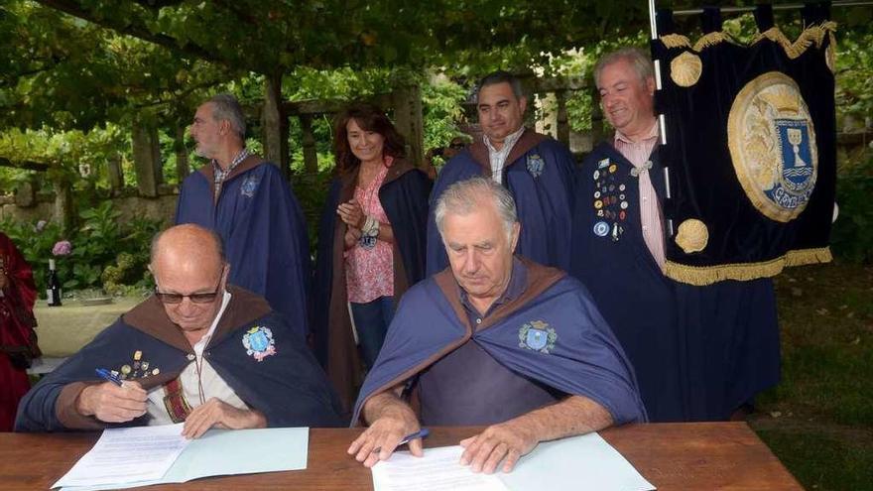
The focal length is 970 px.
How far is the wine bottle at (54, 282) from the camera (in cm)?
598.4
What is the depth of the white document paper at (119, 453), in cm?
256.8
